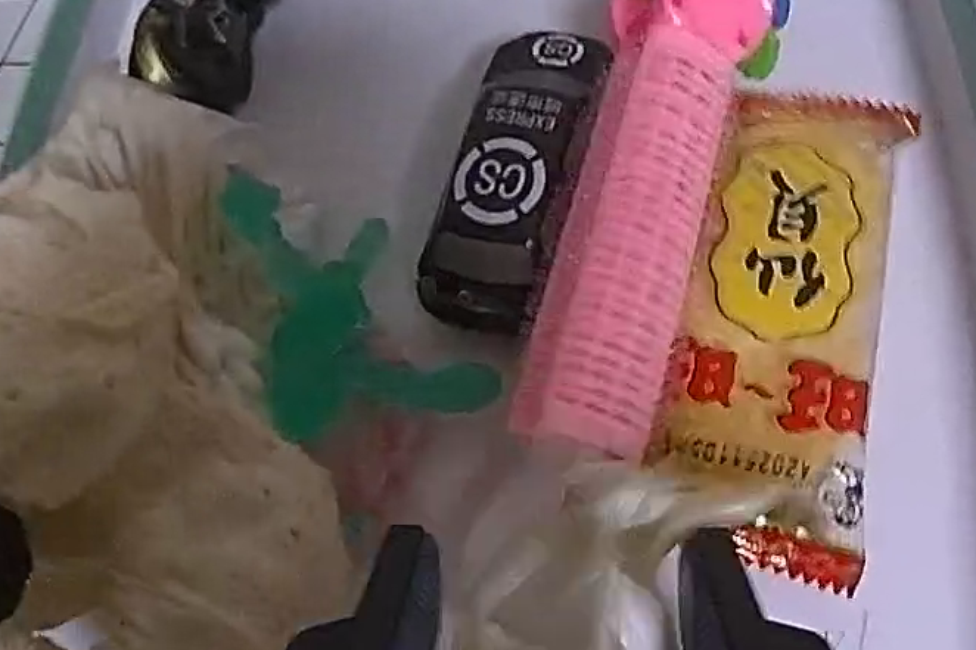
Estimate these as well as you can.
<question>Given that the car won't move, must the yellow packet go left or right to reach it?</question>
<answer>left</answer>
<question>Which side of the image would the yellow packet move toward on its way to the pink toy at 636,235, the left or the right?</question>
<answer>left</answer>
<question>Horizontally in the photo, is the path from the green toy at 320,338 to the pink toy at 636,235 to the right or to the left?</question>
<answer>right</answer>
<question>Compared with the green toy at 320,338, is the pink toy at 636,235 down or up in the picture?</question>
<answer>up</answer>
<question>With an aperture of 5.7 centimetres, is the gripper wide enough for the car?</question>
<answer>yes</answer>
